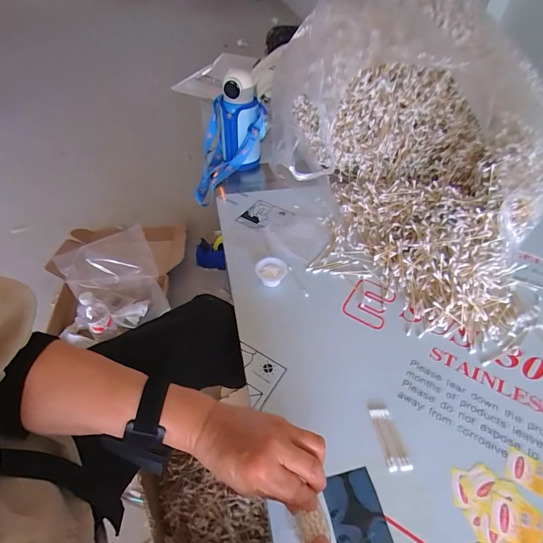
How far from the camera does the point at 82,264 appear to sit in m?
1.05

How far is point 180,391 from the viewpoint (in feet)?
1.10

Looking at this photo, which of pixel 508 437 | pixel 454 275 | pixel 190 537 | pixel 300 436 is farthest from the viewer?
pixel 190 537

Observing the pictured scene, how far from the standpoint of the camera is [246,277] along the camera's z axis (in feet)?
1.99

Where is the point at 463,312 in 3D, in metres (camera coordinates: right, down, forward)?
(0.311, 0.066, 0.542)

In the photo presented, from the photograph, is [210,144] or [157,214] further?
[157,214]

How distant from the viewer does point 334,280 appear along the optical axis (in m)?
0.60

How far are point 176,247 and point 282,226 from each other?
2.458 ft

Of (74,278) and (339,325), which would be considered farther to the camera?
(74,278)

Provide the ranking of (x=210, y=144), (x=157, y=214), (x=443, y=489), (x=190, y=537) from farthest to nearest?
(x=157, y=214) → (x=210, y=144) → (x=190, y=537) → (x=443, y=489)

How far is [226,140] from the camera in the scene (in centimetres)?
80.5

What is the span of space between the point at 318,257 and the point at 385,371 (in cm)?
23.3

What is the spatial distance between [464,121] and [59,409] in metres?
0.87

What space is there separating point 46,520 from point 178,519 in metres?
0.51

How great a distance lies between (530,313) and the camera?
1.822ft

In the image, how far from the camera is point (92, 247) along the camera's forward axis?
1.07 metres

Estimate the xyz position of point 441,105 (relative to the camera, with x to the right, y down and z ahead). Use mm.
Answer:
(367, -357, 722)

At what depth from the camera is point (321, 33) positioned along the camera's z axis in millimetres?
670

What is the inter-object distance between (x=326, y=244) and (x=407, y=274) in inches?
6.15

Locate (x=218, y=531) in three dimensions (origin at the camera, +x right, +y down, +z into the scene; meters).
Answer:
(-0.106, 0.514, 0.664)

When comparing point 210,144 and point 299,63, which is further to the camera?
point 210,144

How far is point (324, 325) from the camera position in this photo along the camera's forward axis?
1.770 ft

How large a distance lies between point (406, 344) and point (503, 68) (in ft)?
2.02
